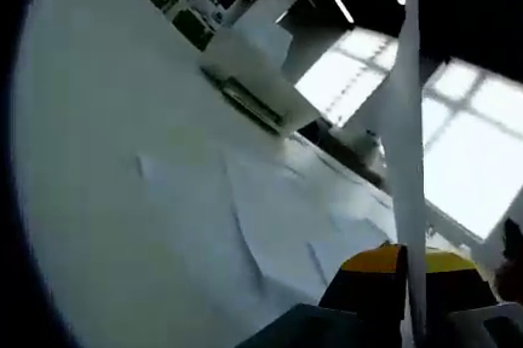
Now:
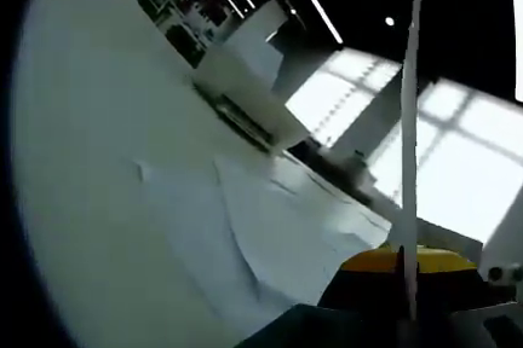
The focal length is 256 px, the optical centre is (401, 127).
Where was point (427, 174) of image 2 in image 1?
[437, 155]
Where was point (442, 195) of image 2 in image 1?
[451, 179]
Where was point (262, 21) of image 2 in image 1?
[271, 2]
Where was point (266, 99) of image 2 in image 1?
[276, 82]
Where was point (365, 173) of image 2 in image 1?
[375, 152]
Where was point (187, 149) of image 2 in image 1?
[191, 138]
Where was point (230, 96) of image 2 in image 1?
[238, 79]
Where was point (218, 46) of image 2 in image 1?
[226, 29]
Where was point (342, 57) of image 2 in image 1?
[353, 36]
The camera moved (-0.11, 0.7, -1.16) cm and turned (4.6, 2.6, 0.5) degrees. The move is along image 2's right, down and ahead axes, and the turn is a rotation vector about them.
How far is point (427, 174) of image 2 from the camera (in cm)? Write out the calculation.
Match in image 1: (437, 155)
Lens distortion: small
Without the rotation = (437, 155) rotated by (-4.6, -2.6, -0.5) degrees = (426, 176)
Shift in y = 176 - 174 = 2 px, too small to triangulate
Estimated depth ≈ 285.9 cm
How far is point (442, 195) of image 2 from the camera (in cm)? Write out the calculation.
Match in image 1: (451, 179)
Lens distortion: small
Without the rotation = (451, 179) rotated by (-4.6, -2.6, -0.5) degrees = (440, 200)
Shift in y = 200 - 195 = 5 px, too small to triangulate
Estimated depth ≈ 266.2 cm
